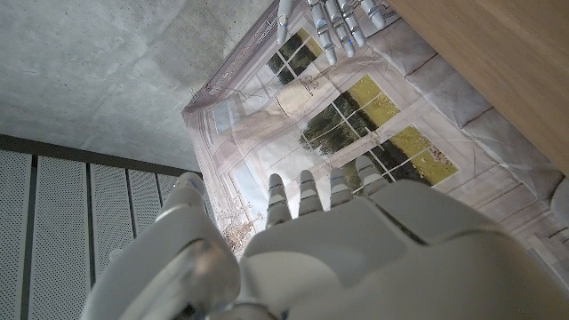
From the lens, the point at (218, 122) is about 83.6 cm away.
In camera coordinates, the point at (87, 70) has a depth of 85.4 cm.
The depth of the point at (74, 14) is 70.6 cm.
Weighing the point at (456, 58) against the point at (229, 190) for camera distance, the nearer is the point at (456, 58).
